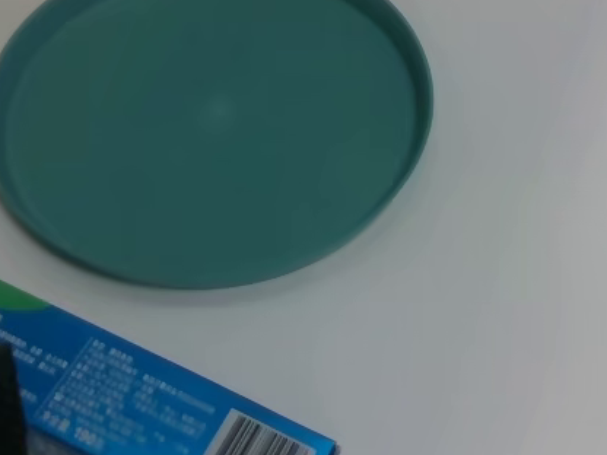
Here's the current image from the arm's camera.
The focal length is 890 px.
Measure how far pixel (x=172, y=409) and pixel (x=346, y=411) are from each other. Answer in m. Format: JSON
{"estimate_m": 0.086}
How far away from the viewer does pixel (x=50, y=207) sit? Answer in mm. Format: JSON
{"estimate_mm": 444}
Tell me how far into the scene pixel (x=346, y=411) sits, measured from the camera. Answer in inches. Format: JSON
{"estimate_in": 15.2}
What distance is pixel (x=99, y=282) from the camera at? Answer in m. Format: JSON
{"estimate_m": 0.423}
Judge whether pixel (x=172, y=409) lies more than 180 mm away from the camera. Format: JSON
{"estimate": true}
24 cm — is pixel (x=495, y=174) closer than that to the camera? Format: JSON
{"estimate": false}
